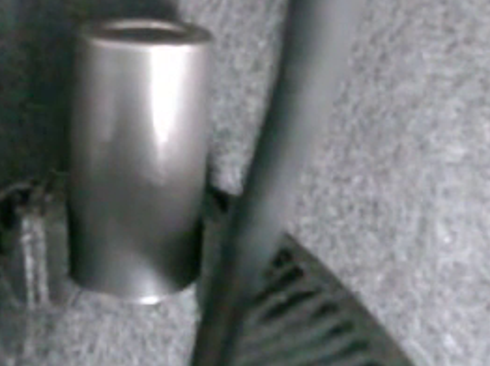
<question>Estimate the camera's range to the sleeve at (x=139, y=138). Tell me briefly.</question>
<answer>Along the camera's viewing axis, the sleeve at (x=139, y=138) is 13 centimetres out.</answer>
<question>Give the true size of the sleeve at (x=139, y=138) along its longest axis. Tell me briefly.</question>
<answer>End to end, the sleeve at (x=139, y=138) spans about 4 centimetres.</answer>
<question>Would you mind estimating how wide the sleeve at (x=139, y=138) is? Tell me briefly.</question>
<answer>The estimated width of the sleeve at (x=139, y=138) is 2 centimetres.</answer>
